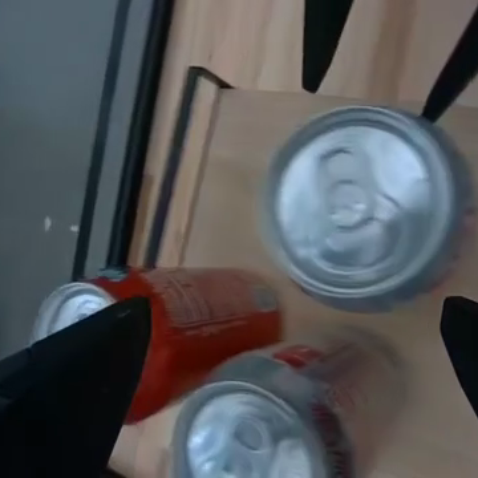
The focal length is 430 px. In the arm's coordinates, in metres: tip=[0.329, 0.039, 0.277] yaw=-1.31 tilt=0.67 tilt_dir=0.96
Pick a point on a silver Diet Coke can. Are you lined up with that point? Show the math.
Silver Diet Coke can: at (287, 417)
Spot straight below the gripper: (396, 311)
Error right in the picture ≈ -0.009 m
Error up in the picture ≈ -0.028 m
Picture right, in the arm's axes = (cos(yaw), sin(yaw)) = (cos(-1.31), sin(-1.31)) = (0.258, -0.966)
Picture up, in the arm's axes = (-sin(yaw), cos(yaw)) = (0.966, 0.258)
Move = error right × picture right + error up × picture up = -0.009 × (0.258, -0.966) + (-0.028) × (0.966, 0.258) = (-0.029, 0.001) m
New position = tip + move = (0.329, 0.039) + (-0.029, 0.001) = (0.300, 0.040) m
Distance to move = √((-0.029)² + 0.001²) = 0.029 m
Lined up (within 0.02 m)? 0.029 ≥ 0.02, so no
